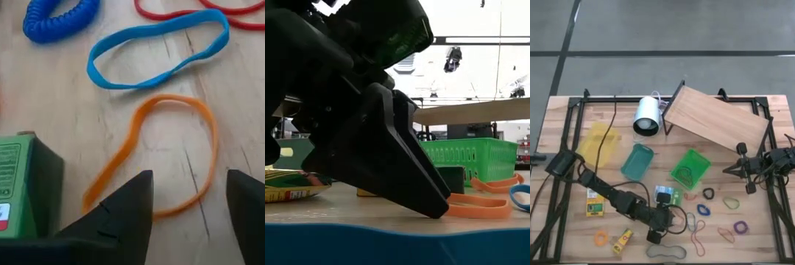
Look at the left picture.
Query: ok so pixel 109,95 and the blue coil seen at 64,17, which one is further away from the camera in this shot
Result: The blue coil seen at 64,17.
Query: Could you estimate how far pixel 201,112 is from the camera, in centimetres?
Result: ~12.0 cm.
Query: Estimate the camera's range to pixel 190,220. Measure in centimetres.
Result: ~10.2 cm.
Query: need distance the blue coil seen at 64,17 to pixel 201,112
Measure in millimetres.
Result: ~93 mm.
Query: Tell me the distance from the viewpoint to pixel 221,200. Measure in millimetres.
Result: ~102 mm.
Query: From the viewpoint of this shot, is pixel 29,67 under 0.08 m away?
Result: No.
